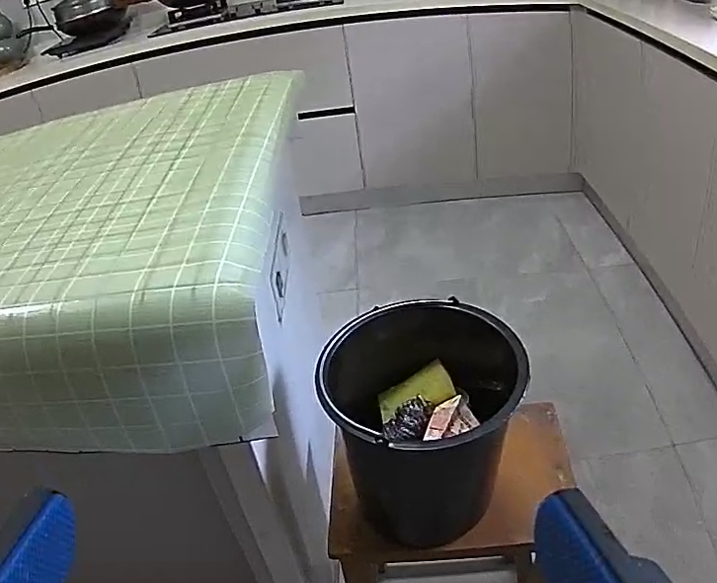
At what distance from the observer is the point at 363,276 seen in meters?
2.075

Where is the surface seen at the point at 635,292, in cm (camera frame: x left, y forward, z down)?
(-90.1, 182.5, -0.4)

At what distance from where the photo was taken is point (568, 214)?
2266 mm

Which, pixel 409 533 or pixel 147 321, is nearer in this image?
pixel 147 321

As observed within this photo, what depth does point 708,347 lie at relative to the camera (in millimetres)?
1463

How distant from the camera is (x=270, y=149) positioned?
29.92 inches

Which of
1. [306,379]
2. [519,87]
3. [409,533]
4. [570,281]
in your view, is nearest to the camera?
[409,533]

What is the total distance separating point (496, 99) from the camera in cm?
218.6

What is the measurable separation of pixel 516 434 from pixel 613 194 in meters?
1.414

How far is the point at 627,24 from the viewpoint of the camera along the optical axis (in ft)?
5.247

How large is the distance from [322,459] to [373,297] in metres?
0.988

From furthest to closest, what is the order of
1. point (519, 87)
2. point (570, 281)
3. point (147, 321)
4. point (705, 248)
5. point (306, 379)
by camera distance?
point (519, 87) → point (570, 281) → point (705, 248) → point (306, 379) → point (147, 321)

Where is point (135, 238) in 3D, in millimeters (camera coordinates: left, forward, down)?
(226, 588, -56)

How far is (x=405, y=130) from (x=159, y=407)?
1.923 metres

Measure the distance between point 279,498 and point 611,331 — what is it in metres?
1.319

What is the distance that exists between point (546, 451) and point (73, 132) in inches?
37.36

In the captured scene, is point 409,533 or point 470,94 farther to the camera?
point 470,94

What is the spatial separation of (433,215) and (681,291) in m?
1.046

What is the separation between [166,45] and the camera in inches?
78.94

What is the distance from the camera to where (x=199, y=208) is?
2.054 feet

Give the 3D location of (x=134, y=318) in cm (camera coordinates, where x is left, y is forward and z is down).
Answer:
(18.9, 49.0, 2.2)

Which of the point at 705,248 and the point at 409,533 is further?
the point at 705,248

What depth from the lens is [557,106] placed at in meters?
2.192
